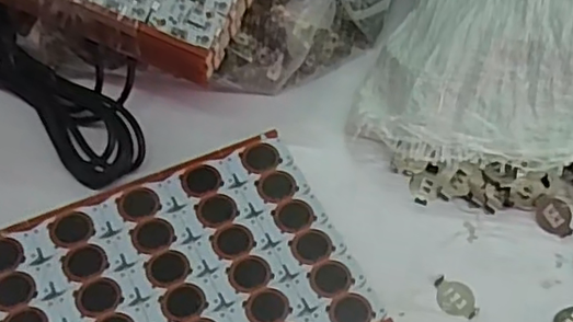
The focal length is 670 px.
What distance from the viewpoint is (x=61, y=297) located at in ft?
0.935

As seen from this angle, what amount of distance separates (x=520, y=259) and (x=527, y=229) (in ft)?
0.055

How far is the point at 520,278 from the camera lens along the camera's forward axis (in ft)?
0.954

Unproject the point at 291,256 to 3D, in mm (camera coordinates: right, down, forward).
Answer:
(3, 42, 294)

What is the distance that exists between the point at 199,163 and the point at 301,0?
9.6cm

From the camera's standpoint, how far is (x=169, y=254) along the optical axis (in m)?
0.297

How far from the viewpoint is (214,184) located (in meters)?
0.318

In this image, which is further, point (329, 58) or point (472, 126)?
point (329, 58)

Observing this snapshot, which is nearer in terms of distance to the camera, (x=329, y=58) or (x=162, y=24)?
(x=162, y=24)

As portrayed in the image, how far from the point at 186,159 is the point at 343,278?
9.5cm

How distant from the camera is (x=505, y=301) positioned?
0.930 ft

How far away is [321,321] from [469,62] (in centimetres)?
14.3

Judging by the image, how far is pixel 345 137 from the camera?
339mm

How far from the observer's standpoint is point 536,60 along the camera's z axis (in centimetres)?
31.7

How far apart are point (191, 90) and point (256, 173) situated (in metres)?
0.064

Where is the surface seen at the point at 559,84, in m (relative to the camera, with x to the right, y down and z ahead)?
(0.131, -0.037, 0.317)

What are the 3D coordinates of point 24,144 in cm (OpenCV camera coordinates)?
(-12.8, -0.7, 35.2)

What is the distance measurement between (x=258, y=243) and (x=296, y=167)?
0.149 feet

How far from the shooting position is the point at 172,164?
12.72 inches

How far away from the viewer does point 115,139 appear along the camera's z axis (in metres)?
0.325

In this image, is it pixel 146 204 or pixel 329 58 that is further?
pixel 329 58
